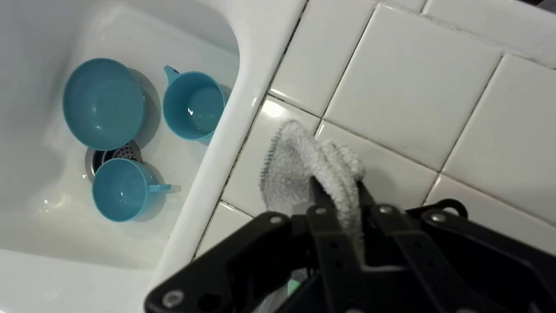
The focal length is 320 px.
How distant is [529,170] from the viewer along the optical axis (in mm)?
260

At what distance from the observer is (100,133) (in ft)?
1.74

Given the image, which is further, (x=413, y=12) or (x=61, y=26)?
(x=61, y=26)

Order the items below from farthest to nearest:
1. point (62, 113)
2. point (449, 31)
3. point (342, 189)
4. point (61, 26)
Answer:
point (62, 113) > point (61, 26) > point (449, 31) > point (342, 189)

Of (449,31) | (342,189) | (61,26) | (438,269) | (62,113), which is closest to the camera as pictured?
(438,269)

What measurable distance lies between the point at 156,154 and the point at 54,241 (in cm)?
22.7

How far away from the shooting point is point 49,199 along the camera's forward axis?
575 millimetres

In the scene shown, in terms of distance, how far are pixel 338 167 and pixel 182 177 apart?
0.42 meters

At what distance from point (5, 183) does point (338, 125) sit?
56.6 centimetres

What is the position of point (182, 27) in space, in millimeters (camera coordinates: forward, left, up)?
(488, 149, 202)

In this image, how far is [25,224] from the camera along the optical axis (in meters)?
0.55

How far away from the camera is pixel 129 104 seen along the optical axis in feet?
1.71

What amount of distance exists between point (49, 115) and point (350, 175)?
59.4 cm

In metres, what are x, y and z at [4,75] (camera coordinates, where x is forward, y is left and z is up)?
(0.466, 0.402, 0.121)

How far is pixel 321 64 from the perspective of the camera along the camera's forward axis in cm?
29.0

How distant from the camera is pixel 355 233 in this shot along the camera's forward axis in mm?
142

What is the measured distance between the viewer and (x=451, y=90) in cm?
26.9

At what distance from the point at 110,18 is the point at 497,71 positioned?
0.56 metres

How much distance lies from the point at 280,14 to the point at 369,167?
0.16m

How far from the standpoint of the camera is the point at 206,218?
315 mm

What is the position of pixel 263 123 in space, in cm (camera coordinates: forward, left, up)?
(30.2, 1.6, 3.3)

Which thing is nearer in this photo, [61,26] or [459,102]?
[459,102]
